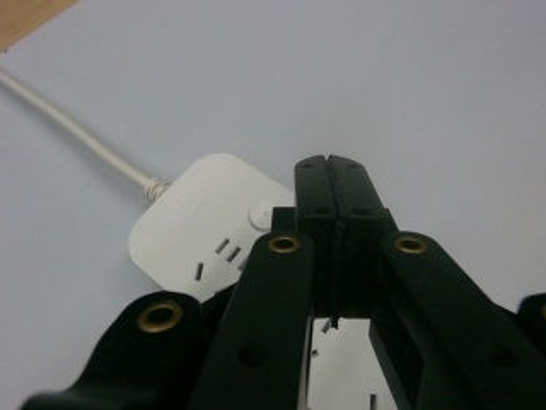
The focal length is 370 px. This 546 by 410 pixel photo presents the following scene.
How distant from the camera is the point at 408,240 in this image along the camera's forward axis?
0.258ft

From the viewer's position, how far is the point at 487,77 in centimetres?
23.6

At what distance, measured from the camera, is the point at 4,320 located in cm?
18.9

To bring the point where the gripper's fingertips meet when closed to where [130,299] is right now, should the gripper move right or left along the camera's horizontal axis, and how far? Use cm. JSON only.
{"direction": "left", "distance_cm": 8.3}

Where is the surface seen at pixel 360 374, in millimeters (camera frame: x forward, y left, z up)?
(137, -33, -64)

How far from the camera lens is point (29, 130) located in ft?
0.794

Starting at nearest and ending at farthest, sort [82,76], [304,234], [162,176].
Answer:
[304,234] < [162,176] < [82,76]

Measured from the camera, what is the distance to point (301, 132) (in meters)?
0.228

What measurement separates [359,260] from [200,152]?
0.161 meters

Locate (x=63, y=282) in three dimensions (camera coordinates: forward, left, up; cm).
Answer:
(19.5, 10.6, -3.9)

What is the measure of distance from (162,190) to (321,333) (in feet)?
0.339

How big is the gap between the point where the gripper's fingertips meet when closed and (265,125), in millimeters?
134

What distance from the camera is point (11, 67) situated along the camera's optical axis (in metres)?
0.271

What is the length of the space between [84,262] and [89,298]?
0.020 meters

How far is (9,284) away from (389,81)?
0.248 m

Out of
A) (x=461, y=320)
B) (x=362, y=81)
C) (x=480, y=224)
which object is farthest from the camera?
(x=362, y=81)

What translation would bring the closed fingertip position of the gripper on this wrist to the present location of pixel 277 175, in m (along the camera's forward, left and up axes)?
(0.109, 0.010, 0.013)

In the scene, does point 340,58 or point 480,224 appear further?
point 340,58

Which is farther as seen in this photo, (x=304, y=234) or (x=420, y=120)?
(x=420, y=120)

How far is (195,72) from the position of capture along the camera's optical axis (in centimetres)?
25.7

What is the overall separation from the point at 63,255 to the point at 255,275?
0.561 ft

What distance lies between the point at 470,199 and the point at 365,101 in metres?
0.088

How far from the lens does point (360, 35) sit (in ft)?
0.860

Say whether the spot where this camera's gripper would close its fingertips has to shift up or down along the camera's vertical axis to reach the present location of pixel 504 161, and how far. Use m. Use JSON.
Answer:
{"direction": "up", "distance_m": 0.021}

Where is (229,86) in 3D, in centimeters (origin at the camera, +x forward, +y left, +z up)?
(24.9, 2.8, 7.9)

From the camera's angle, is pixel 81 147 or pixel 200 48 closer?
pixel 81 147

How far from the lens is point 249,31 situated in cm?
27.2
